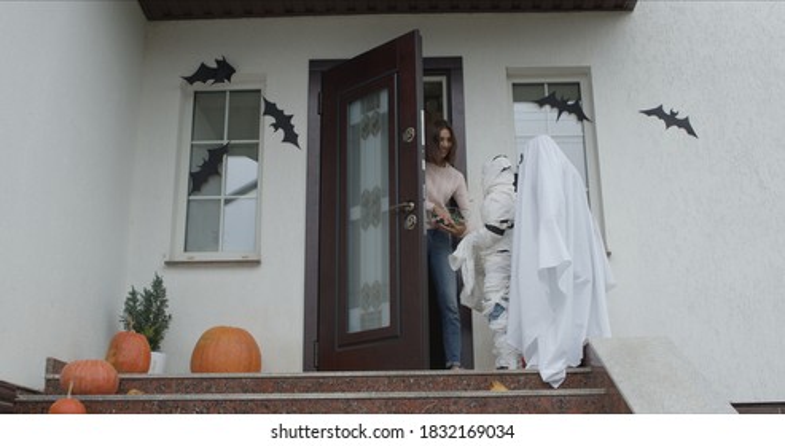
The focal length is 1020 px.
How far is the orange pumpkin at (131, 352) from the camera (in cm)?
589.1
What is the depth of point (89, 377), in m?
4.969
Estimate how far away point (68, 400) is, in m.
4.430
